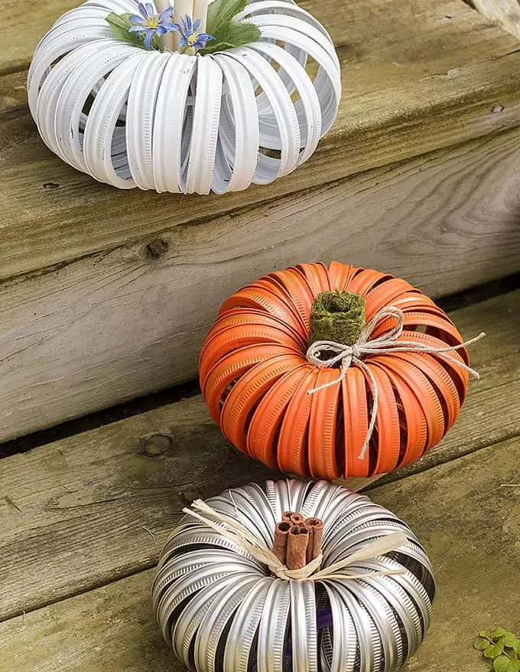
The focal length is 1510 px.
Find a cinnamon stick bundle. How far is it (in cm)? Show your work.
Position in the image: (281, 540)
Edge pixels: (280, 561), (283, 520)
Span in pixels = √((283 - 280)² + (561 - 520)²) = 41 px
Physical span ≈ 2.1 cm
Distance from the camera = focal length · physical span / span in pixels = 1510 · 2.1 / 41 = 77.3 cm
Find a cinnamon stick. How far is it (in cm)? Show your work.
Position in the image: (314, 538)
Edge pixels: (312, 559), (316, 518)
Span in pixels = √((316 - 312)² + (559 - 518)²) = 41 px
Physical span ≈ 2.2 cm
Distance from the camera = focal length · physical span / span in pixels = 1510 · 2.2 / 41 = 81.0 cm
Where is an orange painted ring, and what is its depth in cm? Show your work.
Position in the image: (324, 427)
Edge pixels: (322, 477), (326, 369)
Span in pixels = √((326 - 322)² + (477 - 369)²) = 108 px
Physical span ≈ 6.1 cm
Distance from the camera = focal length · physical span / span in pixels = 1510 · 6.1 / 108 = 85.3 cm
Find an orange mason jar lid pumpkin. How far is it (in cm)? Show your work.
Position in the image: (334, 371)
Edge pixels: (199, 364), (474, 373)
Span in pixels = √((474 - 199)² + (373 - 364)²) = 275 px
Physical span ≈ 15.8 cm
Distance from the camera = focal length · physical span / span in pixels = 1510 · 15.8 / 275 = 86.8 cm
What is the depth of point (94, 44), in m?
0.878
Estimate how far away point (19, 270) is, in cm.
90.3
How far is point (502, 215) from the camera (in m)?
1.067
